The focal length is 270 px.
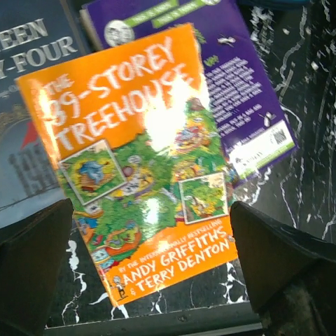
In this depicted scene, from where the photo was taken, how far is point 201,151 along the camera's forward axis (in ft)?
0.726

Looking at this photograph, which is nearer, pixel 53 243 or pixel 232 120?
pixel 53 243

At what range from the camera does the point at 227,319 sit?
29.8 cm

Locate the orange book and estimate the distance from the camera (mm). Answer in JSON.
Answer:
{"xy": [146, 175], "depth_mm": 214}

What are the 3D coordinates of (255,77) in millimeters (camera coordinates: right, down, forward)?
(81, -85, 259)

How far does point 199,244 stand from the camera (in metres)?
0.235

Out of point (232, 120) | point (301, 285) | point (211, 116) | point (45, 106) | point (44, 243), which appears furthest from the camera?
point (232, 120)

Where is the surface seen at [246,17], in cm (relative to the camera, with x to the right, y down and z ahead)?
(7.8, -15.0, 27.4)

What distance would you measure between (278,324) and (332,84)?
29.4 centimetres

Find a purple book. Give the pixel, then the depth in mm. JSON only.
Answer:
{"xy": [237, 91], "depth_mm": 255}

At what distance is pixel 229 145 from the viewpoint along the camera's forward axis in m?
0.257

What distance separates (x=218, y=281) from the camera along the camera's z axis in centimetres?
29.0

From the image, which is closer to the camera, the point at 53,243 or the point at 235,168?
the point at 53,243

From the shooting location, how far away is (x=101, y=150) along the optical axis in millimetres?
202

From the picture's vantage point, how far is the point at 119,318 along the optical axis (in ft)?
0.872

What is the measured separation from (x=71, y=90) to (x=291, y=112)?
0.741 feet

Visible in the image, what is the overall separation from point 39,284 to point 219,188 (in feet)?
0.529

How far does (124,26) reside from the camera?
22.1 cm
